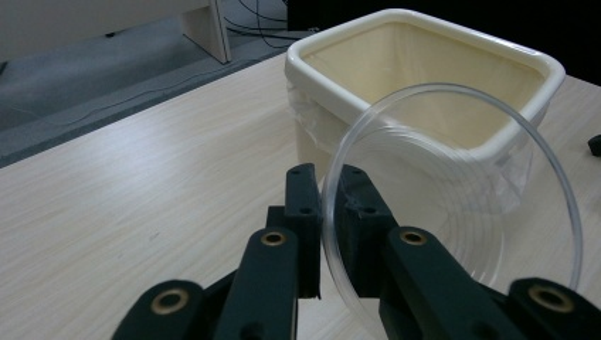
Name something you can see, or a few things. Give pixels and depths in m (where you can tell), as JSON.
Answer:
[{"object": "clear plastic dish", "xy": [455, 191]}, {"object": "cream square bin", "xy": [455, 58], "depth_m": 0.274}]

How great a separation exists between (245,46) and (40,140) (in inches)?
47.64

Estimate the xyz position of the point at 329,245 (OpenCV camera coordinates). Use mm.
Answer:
(9, 22, 87)

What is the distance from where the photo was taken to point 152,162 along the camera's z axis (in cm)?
36.0

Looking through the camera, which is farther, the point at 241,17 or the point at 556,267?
the point at 241,17

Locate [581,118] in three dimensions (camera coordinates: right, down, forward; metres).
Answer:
(0.377, -0.068, 0.406)

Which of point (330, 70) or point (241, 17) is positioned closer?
point (330, 70)

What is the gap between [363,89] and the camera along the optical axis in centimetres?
31.7

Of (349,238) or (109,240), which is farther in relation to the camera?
(109,240)

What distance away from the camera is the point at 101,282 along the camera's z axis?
0.863 feet

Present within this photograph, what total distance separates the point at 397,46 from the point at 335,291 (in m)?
0.239

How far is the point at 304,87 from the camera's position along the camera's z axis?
0.211 meters

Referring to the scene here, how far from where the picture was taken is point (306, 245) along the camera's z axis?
0.081 metres

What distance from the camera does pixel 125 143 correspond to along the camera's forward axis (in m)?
0.383

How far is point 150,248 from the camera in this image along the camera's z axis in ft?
0.934

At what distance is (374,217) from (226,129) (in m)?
0.346

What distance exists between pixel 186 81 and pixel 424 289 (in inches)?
72.85

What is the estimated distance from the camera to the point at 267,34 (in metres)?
2.038
